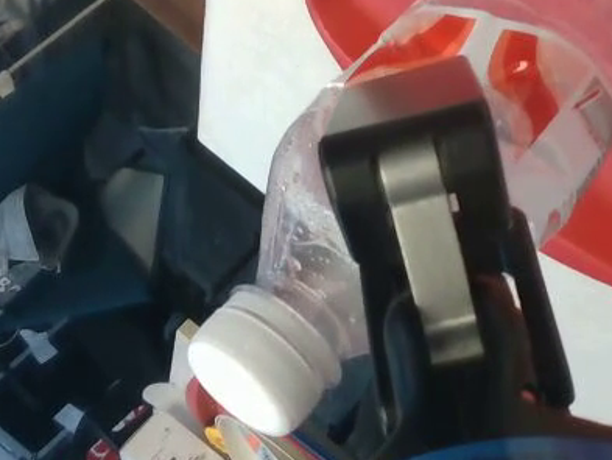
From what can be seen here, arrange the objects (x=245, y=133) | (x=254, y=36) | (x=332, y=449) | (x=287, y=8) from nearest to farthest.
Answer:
(x=287, y=8) → (x=254, y=36) → (x=245, y=133) → (x=332, y=449)

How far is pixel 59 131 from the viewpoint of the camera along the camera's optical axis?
6.501 feet

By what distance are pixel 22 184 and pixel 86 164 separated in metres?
0.248

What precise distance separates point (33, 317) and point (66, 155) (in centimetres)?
35.4

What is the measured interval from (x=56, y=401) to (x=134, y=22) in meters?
2.342

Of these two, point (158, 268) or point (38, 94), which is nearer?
point (38, 94)

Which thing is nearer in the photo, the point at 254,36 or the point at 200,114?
the point at 254,36

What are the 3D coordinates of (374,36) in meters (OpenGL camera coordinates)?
(0.034, 0.094, -0.471)

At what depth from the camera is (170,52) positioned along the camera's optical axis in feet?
7.591

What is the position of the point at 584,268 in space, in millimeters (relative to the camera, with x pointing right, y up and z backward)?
(134, -19, -453)

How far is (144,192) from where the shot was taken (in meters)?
2.232

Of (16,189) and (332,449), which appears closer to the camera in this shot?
(332,449)

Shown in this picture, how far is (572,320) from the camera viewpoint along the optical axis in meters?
0.535

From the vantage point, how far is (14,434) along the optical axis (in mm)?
4237

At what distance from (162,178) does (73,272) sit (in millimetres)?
314

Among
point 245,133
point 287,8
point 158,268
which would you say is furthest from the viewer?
point 158,268

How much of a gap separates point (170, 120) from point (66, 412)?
2065 mm

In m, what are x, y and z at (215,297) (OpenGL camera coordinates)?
(-0.166, -0.123, -1.737)

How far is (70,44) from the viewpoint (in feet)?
7.113

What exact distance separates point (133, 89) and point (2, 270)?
81.5 centimetres

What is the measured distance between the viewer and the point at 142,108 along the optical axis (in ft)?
8.594

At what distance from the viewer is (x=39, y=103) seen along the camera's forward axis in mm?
1953

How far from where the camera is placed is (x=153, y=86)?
98.40 inches
